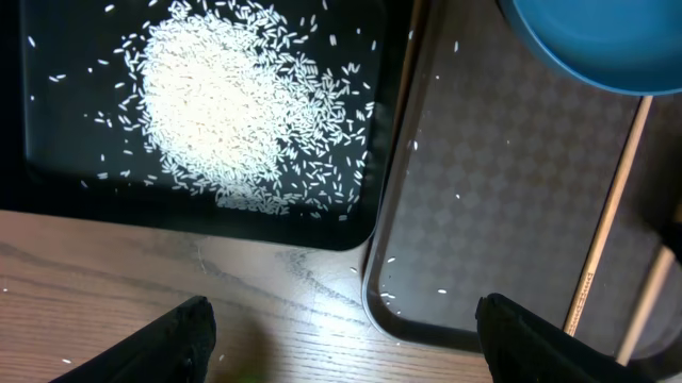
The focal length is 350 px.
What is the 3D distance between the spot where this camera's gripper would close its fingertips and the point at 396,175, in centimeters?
17.9

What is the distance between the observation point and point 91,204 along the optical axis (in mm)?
246

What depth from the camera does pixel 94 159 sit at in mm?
253

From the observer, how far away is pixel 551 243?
10.98 inches

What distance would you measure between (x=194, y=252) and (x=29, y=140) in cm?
14.2

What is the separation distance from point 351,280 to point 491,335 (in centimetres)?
20.7

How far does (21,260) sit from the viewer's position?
269 mm

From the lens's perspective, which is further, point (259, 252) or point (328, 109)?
point (259, 252)

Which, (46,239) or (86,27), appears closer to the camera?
(86,27)

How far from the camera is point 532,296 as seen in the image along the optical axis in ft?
0.946

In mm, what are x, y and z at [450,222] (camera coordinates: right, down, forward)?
(84, 24, 272)

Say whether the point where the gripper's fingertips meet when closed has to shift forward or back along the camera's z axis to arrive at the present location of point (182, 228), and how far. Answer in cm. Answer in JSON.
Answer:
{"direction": "forward", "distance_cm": 13.5}

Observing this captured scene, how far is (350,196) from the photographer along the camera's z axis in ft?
0.871

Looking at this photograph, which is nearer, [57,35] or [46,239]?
[57,35]

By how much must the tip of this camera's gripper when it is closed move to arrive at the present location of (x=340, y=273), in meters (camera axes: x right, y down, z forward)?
(-0.001, 0.033, 0.186)

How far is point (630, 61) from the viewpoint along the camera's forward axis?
0.242 m

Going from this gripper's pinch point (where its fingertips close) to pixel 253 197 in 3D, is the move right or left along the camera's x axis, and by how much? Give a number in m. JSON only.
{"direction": "left", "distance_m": 0.068}

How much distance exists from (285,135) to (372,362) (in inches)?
8.11

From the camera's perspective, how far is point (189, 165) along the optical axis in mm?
256

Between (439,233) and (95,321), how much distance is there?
0.290 m

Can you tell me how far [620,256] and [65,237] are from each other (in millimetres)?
447

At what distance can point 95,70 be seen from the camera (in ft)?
0.790

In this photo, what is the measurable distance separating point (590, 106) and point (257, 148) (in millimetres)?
252

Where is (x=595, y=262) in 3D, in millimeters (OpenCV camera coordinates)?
(209, 58, 284)

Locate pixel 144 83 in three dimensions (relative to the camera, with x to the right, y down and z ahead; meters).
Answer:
(-0.141, -0.077, 0.243)
